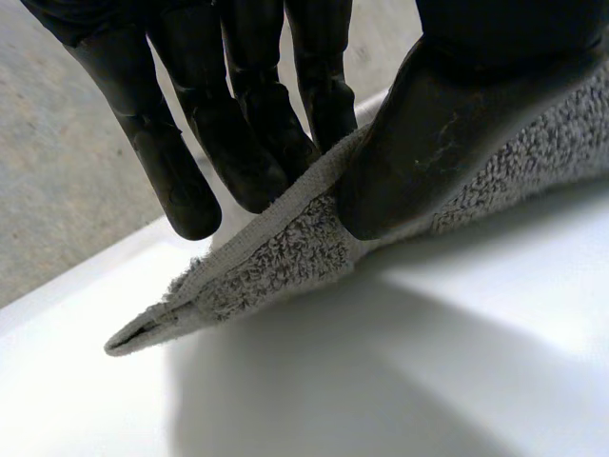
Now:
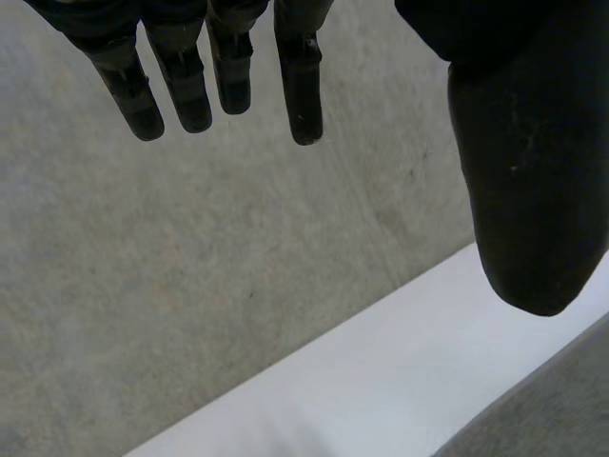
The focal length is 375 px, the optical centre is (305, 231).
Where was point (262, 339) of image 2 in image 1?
[136, 198]
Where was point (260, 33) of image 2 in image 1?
out of view
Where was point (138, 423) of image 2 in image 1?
[4, 283]
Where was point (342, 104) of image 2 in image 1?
out of view
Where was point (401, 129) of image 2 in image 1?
out of view
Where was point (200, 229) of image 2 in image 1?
[47, 76]
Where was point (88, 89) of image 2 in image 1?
out of view
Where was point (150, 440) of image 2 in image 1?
[21, 298]
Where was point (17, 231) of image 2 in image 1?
out of view
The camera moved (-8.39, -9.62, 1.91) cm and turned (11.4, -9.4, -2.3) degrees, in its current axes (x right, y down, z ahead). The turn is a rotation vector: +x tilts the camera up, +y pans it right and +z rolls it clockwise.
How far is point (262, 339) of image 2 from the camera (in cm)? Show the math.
In image 1: (136, 198)
Lens distortion: small
Corrected for the turn = (136, 198) rotated by (-11.4, 9.4, 2.3) degrees = (205, 268)
Parallax in y = 268 - 339 = -71 px
Pixels from centre = 268 - 231 = 37 px
Depth = (focal length × move down - pixels from centre × move ahead) / parallax = (375 × (-9.62) - 37 × 1.91) / (-71) = (-3607.5 - 70.67) / (-71) = -3678.17 / (-71) = 51.8 cm
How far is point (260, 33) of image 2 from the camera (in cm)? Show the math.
In image 1: out of view, so can't triangulate
Depth ≈ 52.0 cm
